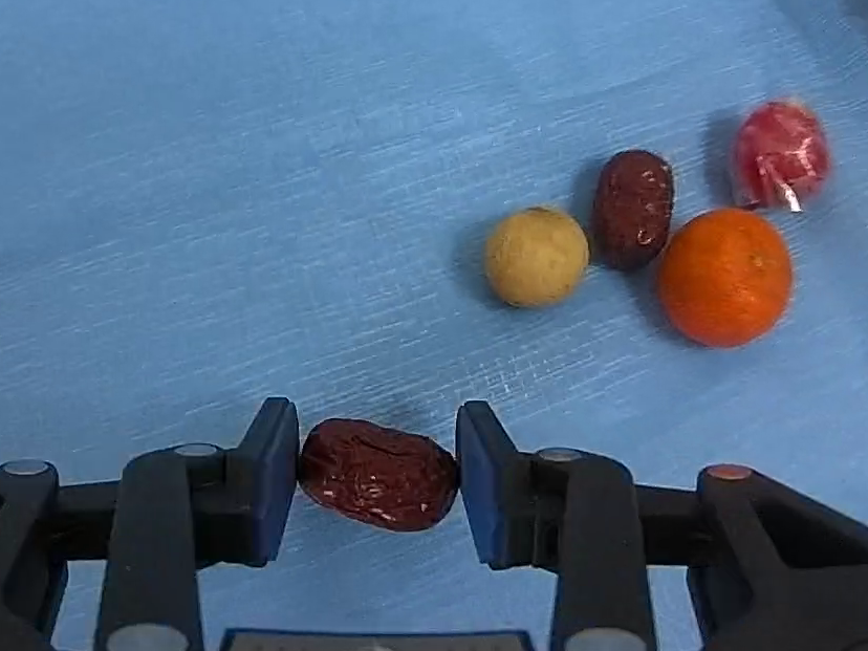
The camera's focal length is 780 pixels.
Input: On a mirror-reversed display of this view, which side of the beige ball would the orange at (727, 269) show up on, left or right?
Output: left
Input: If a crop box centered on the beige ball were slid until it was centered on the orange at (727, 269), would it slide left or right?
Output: right
